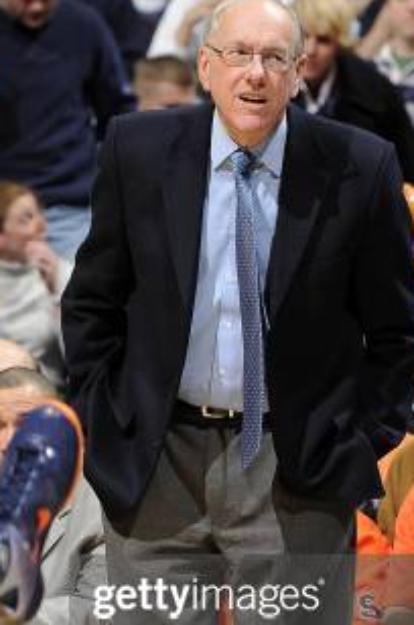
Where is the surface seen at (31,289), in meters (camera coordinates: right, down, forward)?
(-0.65, -0.09, 17.77)

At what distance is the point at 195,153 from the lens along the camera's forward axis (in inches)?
427

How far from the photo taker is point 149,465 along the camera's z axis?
413 inches

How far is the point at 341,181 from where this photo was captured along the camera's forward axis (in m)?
10.8

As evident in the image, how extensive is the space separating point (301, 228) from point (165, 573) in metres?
0.83

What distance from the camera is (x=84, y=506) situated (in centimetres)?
1223

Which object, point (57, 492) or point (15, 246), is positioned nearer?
point (57, 492)

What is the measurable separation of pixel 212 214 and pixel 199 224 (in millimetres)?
80

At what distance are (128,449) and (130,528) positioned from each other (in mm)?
184

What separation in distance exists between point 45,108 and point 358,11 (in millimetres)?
2948

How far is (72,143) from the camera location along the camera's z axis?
786 inches

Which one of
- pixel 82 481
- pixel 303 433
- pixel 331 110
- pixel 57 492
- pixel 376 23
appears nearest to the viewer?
pixel 57 492

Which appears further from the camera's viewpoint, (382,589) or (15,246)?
(15,246)

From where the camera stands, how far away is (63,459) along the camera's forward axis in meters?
8.38

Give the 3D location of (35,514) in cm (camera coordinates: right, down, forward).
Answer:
(-30, 35, 826)

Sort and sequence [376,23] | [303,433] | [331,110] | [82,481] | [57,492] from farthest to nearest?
[376,23]
[331,110]
[82,481]
[303,433]
[57,492]

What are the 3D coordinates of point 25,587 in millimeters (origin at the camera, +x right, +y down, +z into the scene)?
(-310, 469, 8115)

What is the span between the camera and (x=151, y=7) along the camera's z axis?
77.5 ft

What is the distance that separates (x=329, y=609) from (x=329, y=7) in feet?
24.4

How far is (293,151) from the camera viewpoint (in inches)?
426

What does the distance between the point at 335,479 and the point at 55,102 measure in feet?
31.7

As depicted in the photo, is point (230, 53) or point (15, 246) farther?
point (15, 246)

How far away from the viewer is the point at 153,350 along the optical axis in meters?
10.6
